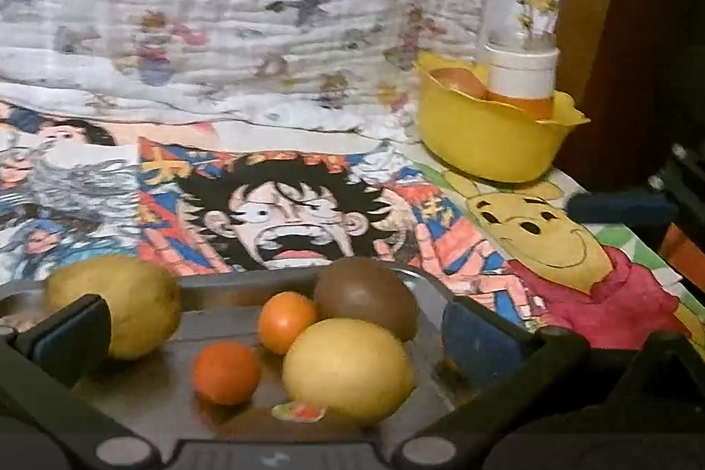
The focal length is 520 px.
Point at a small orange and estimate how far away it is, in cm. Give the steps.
Position in the image: (286, 322)
Edges: (260, 343), (305, 296)
Size in the image = √((305 − 260)² + (343 − 296)²) = 65 px
True size ≈ 3.6 cm
Distance = focal length × true size / size in the image = 520 × 3.6 / 65 = 28.8 cm
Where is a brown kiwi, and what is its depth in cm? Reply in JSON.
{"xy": [365, 296], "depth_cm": 27.7}
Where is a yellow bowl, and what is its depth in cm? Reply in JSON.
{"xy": [493, 135], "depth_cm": 50.5}
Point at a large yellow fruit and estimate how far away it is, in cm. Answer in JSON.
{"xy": [347, 367], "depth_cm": 22.2}
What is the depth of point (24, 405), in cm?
6.7
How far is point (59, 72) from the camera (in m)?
0.484
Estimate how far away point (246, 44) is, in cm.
54.1
